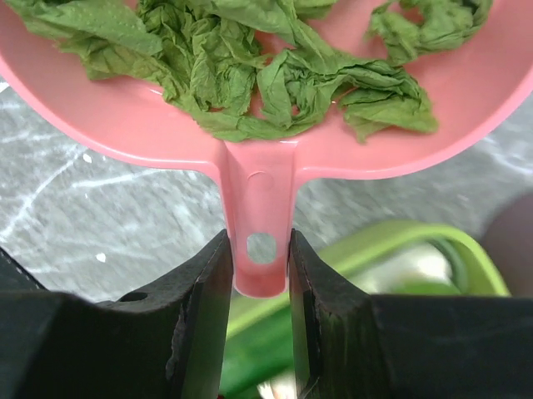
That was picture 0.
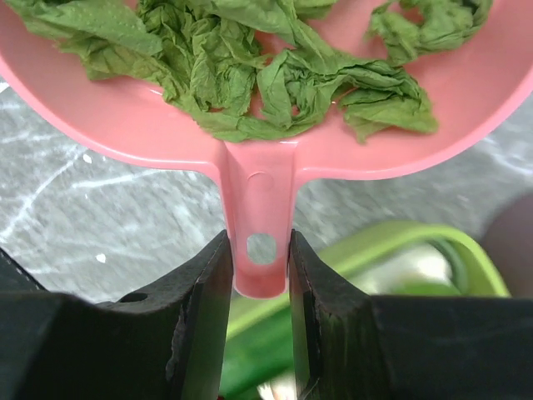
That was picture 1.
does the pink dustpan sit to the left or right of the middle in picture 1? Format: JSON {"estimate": "right"}
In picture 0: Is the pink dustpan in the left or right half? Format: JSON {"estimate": "right"}
